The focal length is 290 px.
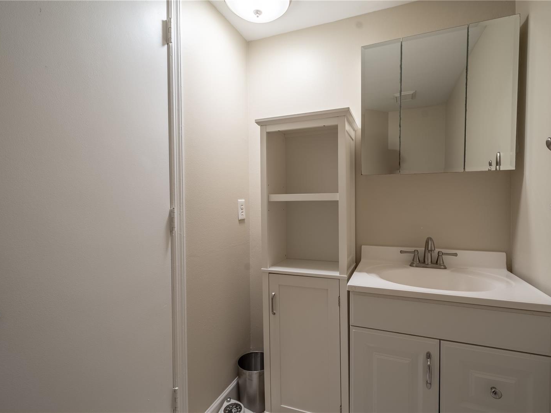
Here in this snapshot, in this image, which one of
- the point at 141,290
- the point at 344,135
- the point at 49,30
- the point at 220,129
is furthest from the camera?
the point at 220,129

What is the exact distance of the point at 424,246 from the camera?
1.59m

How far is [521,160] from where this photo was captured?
1347 mm

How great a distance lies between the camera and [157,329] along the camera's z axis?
1198 millimetres

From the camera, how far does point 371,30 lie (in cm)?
166

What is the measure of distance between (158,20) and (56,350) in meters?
1.25

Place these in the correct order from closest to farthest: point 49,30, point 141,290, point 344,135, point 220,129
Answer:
point 49,30
point 141,290
point 344,135
point 220,129

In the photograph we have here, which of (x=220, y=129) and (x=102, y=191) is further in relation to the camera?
(x=220, y=129)

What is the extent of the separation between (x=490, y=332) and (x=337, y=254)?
2.54ft

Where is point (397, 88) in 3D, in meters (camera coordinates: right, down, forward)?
(0.63, -0.61, 1.53)

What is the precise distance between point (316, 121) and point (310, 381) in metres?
1.26

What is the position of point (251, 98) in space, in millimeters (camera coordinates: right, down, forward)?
(-159, -707, 1938)

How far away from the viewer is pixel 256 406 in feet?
5.27

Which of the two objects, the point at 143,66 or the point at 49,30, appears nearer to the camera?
the point at 49,30

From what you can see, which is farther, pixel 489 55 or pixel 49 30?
pixel 489 55

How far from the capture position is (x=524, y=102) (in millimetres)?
1311

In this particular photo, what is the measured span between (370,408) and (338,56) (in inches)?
71.7

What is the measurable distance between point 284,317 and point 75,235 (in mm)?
991

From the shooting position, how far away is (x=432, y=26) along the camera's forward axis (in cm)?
156

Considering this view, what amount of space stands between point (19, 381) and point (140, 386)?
1.48 feet

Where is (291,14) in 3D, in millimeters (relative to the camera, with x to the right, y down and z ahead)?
(87, -1088, 1674)

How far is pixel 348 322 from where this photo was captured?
136cm

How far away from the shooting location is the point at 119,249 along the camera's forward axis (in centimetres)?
103
